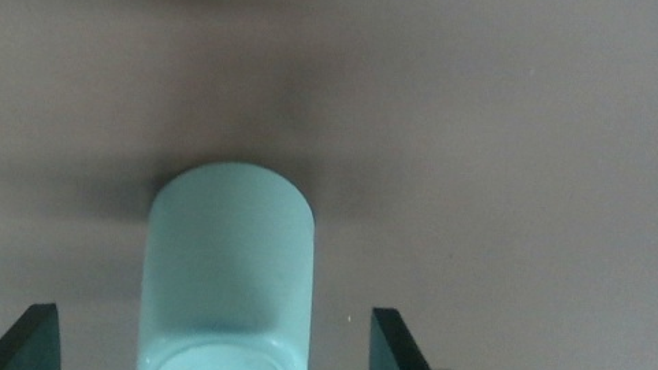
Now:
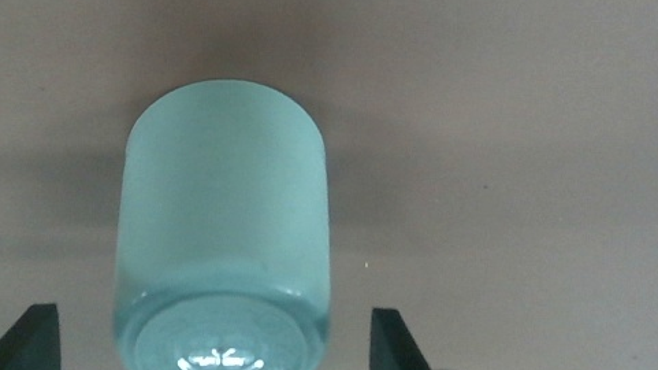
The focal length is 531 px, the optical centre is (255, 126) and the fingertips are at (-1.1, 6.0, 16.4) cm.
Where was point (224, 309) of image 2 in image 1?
[224, 355]
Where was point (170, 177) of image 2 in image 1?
[185, 247]
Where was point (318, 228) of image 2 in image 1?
[302, 293]
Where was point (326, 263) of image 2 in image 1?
[307, 322]
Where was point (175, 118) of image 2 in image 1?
[191, 196]
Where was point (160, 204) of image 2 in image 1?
[177, 269]
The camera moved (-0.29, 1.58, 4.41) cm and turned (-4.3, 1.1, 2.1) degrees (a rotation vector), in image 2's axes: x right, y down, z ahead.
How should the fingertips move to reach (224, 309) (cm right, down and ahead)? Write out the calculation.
In image 1: (224, 355)
Lens distortion: small
Without the rotation = (224, 355) rotated by (4.3, -1.1, -2.1) degrees = (222, 310)
Disparity in x = 222 - 224 = -2 px, too small to triangulate
Depth by eye ≈ 12.5 cm
Right of the camera = (x - centre x) × depth / focal length = (224 - 255) × 12.5 / 531 = -0.7 cm
Down from the camera = (y - centre y) × depth / focal length = (309 - 126) × 12.5 / 531 = 4.3 cm
From the fingertips = (right, down, depth) - fingertips = (-0.7, 4.3, 12.5) - (-1.1, 6.0, 16.4) = (0.4, -1.7, -3.9) cm
Between the fingers? no
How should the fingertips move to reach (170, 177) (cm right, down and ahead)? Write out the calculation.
In image 1: (185, 247)
Lens distortion: small
Without the rotation = (185, 247) rotated by (4.3, -1.1, -2.1) degrees = (179, 209)
Disparity in y = 209 - 177 = 32 px
Pixels from centre = 209 - 126 = 83 px
Depth = (focal length × move down - pixels from centre × move ahead) / disparity = (531 × 1.58 - 83 × 4.41) / 32 = (838.98 - 366.03) / 32 = 472.95 / 32 = 14.8 cm
Right of the camera = (x - centre x) × depth / focal length = (170 - 255) × 14.8 / 531 = -2.4 cm
Down from the camera = (y - centre y) × depth / focal length = (177 - 126) × 14.8 / 531 = 1.4 cm
From the fingertips = (right, down, depth) - fingertips = (-2.4, 1.4, 14.8) - (-1.1, 6.0, 16.4) = (-1.3, -4.6, -1.6) cm
Between the fingers? no
